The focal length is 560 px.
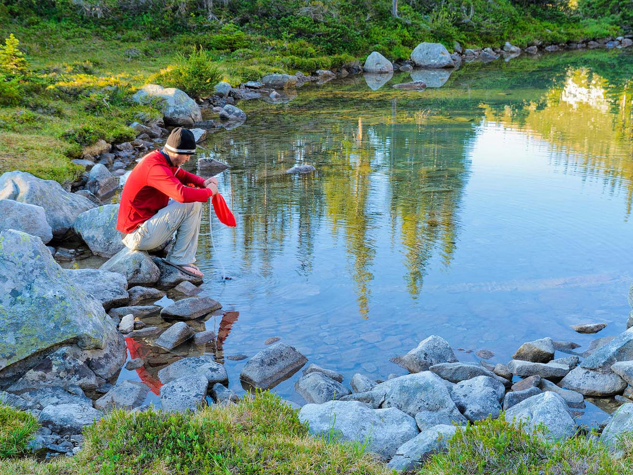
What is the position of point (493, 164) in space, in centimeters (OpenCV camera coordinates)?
(483, -199, 1531)

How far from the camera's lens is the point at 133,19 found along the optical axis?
39.6 meters

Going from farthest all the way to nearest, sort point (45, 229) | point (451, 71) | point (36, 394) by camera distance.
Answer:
point (451, 71) → point (45, 229) → point (36, 394)

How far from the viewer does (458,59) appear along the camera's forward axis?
4522 centimetres

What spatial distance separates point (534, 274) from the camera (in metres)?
8.75

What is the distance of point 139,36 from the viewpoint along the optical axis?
3692 cm

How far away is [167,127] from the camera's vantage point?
21005 millimetres

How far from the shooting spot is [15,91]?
17832 mm

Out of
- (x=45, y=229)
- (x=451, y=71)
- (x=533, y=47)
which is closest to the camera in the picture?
(x=45, y=229)

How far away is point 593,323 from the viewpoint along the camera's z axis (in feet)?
24.2

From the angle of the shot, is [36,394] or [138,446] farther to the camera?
[36,394]

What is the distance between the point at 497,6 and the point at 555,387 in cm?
5885

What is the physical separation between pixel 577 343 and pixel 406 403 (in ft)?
9.21

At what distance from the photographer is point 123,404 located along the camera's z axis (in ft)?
18.2

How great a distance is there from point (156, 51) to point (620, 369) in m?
33.9

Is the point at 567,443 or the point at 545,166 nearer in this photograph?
the point at 567,443

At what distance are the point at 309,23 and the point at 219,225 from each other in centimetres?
3326

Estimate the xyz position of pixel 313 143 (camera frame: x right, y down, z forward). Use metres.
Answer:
(-0.10, -3.02, 18.10)

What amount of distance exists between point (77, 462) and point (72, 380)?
6.27ft

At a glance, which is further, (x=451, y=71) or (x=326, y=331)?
(x=451, y=71)

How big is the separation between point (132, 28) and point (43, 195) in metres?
32.6

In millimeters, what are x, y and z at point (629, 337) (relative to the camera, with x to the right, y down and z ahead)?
(3364, 1077, 5993)

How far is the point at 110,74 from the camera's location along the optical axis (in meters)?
26.4
